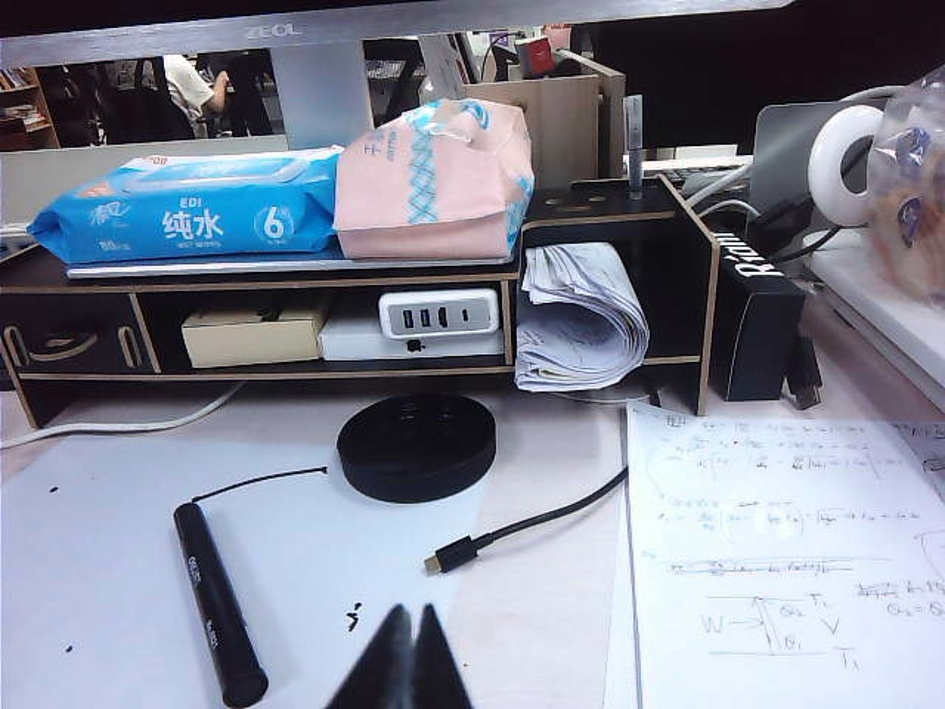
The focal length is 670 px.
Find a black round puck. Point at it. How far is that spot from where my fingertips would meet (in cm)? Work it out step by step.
Where the fingertips would meet: pixel (418, 613), depth ~ 9.6 cm
Black round puck: pixel (414, 445), depth ~ 42.0 cm
Forward = object depth - fingertip depth = 42.0 - 9.6 = 32.4 cm
Right of the fingertips ~ -3.3 cm
Down from the fingertips ~ 2.1 cm
Straight-line distance = sqrt(forward**2 + right**2 + down**2) = sqrt(32.4**2 + (-3.3)**2 + 2.1**2) = 32.6 cm
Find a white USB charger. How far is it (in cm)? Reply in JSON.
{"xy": [440, 313], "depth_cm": 43.2}
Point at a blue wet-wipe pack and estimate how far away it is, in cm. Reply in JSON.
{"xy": [192, 206], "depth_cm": 42.2}
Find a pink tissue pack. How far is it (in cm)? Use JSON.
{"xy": [437, 177], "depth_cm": 40.5}
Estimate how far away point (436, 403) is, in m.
0.45
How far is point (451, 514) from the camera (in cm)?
37.6
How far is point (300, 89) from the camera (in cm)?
52.4
